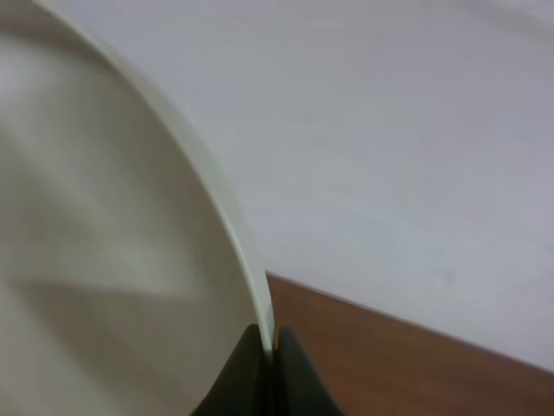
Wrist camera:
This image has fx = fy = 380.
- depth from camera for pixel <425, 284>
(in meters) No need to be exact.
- 0.48 metres.
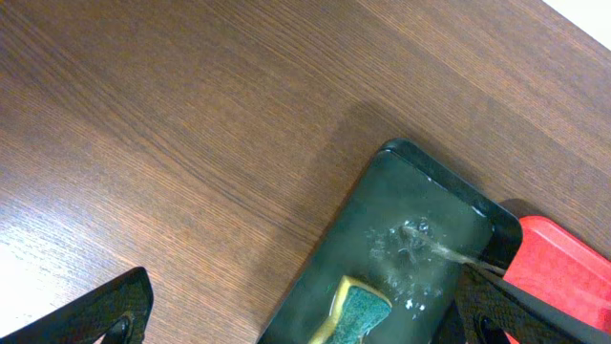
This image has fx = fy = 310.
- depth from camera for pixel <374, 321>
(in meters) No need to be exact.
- 0.32 metres.
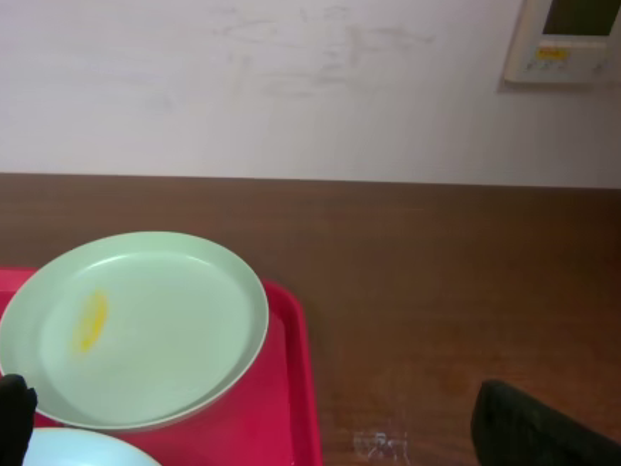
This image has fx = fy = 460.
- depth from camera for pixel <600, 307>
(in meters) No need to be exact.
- 0.44 metres.
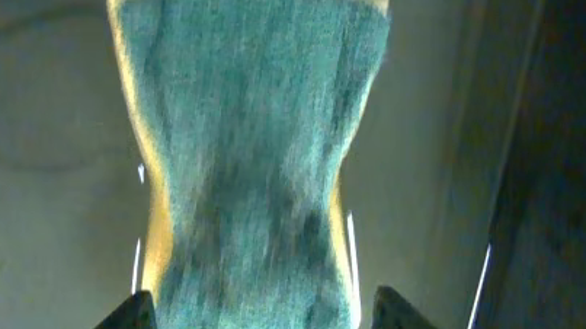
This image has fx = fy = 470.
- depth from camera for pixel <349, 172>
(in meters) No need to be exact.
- 0.13 metres.
